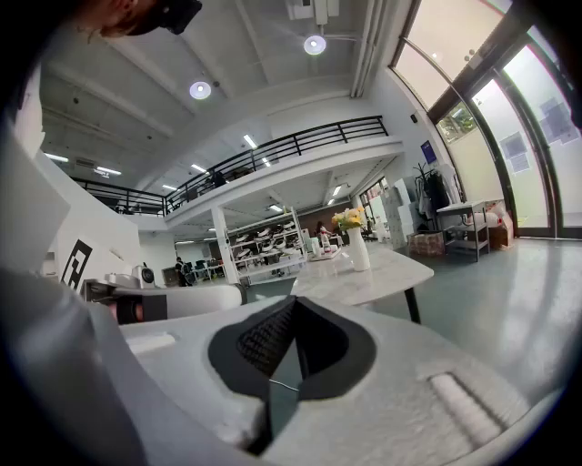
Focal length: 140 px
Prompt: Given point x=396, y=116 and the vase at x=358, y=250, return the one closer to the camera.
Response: the vase at x=358, y=250

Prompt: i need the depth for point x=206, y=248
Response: 722.0 centimeters

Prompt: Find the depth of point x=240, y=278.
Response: 360.6 centimeters

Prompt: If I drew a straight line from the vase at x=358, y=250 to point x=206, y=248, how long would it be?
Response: 854.8 centimeters

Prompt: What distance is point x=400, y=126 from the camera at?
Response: 252.5 centimeters

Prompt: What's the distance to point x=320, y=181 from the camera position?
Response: 470.1 centimeters

